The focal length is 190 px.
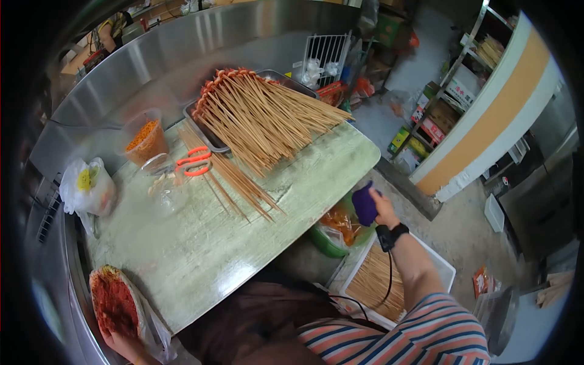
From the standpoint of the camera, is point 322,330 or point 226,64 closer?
point 322,330

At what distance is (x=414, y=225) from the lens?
1060 mm

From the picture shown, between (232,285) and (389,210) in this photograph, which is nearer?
(232,285)

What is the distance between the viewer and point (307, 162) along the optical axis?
0.485 metres

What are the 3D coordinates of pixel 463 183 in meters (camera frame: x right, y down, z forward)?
(1.053, -0.059, 0.869)

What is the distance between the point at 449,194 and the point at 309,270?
3.473ft

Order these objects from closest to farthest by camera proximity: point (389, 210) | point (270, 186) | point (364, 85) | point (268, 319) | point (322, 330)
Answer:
point (322, 330), point (268, 319), point (270, 186), point (389, 210), point (364, 85)

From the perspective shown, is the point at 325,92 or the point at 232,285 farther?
the point at 325,92

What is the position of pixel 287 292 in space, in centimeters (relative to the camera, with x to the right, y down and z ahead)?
(-3.3, 24.0, 40.6)

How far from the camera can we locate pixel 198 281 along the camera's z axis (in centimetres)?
32.3

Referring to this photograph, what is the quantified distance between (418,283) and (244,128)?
534mm

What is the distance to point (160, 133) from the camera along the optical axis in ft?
1.269

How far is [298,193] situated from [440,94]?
1.195 m

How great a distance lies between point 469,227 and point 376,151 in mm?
1425

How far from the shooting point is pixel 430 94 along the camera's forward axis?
4.644 feet

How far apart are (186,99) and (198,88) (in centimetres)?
6.1

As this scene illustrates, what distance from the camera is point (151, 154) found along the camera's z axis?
37.3cm

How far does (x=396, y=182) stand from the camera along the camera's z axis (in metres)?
1.195

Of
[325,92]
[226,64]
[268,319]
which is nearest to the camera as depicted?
[268,319]

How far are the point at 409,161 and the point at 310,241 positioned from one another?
4.030 ft

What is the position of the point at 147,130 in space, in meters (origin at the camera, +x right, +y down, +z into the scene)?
(-0.434, -0.176, 0.372)

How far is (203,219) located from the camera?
385 mm

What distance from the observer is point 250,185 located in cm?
43.4
